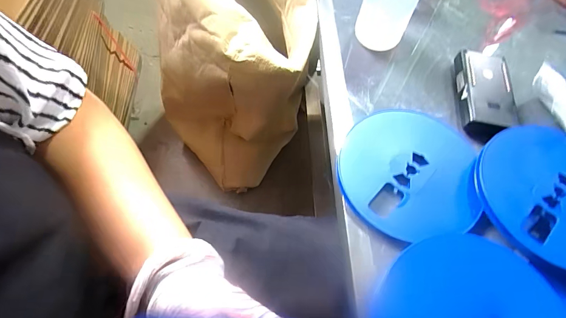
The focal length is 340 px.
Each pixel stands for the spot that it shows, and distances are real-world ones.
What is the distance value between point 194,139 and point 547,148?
0.706 meters

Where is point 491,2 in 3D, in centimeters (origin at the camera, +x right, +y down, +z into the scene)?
(40.5, -30.4, 65.9)

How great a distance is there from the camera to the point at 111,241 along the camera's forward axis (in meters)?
0.244

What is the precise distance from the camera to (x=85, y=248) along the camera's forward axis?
0.830ft

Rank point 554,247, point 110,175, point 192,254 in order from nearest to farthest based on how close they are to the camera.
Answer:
1. point 192,254
2. point 110,175
3. point 554,247

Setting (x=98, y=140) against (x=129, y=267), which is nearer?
(x=129, y=267)

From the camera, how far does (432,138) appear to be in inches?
16.99

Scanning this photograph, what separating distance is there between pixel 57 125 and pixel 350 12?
0.451 m

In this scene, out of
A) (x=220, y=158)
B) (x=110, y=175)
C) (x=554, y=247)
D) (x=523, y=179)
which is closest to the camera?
(x=110, y=175)

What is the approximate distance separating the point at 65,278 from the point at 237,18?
1.456 feet

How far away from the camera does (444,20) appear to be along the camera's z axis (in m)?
0.554

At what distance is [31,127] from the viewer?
0.846ft

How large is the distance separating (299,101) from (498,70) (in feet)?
1.715

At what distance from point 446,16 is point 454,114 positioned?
20.1 centimetres

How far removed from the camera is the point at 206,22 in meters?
0.543

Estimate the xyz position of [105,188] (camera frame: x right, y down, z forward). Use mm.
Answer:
(-130, 22, 249)

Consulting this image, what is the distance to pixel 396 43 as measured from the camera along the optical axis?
501 millimetres

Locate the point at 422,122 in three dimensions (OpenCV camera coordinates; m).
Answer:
(0.181, -0.048, 0.441)

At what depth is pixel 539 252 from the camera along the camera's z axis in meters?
0.339

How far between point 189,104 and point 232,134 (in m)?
0.121

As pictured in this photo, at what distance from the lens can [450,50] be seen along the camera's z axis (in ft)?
1.698

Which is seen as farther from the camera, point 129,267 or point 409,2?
point 409,2

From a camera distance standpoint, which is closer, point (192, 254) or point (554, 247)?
point (192, 254)
